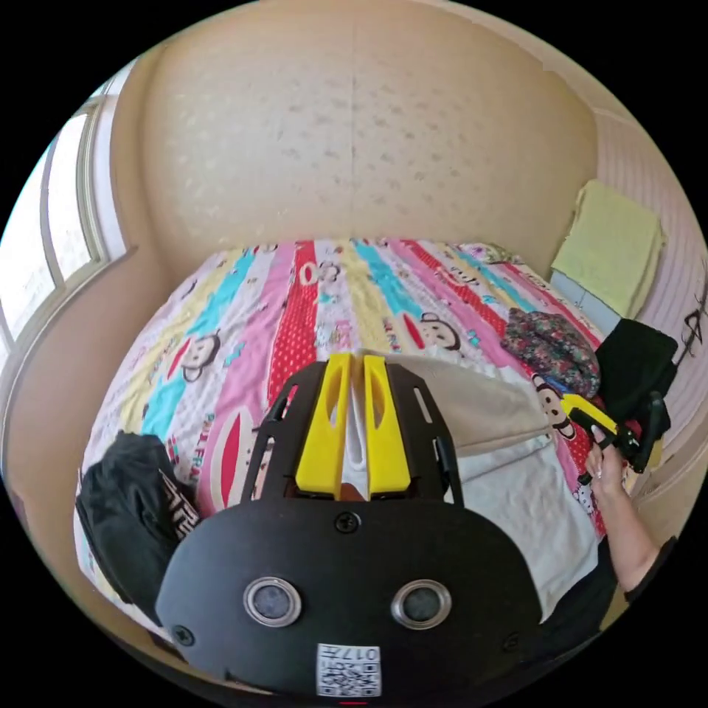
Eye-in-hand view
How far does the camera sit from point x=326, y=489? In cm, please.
Close to 6.0 centimeters.
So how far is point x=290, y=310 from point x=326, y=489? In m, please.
My estimate is 0.573 meters.
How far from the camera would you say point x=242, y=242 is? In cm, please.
I'd estimate 95.4 centimeters.
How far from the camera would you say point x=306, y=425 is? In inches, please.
3.1 inches, roughly.
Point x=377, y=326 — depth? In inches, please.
Approximately 20.3 inches.
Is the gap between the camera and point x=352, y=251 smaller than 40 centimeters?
no
